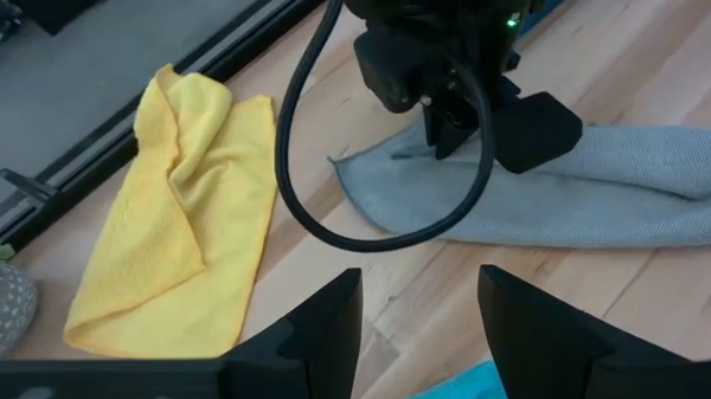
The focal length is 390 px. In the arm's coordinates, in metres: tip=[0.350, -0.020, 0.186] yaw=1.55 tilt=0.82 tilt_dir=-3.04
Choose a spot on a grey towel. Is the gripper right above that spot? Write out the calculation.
Grey towel: at (652, 187)
Where the gripper would land: (431, 360)
Gap right in the image ≈ 0.179 m
Gap up in the image ≈ 0.123 m
Image right, in the arm's axes = (cos(yaw), sin(yaw)) = (cos(1.55), sin(1.55)) = (0.021, 1.000)
Image up, in the arm's axes = (-sin(yaw), cos(yaw)) = (-1.000, 0.021)
Move = gap right · image right + gap up · image up = 0.179 · (0.021, 1.000) + 0.123 · (-1.000, 0.021) = (-0.119, 0.182) m
Goal = tip + move = (0.350, -0.020) + (-0.119, 0.182) = (0.231, 0.162) m
Length of the move = √((-0.119)² + 0.182²) = 0.217 m
Lined up (within 0.02 m)? 0.217 ≥ 0.02, so no
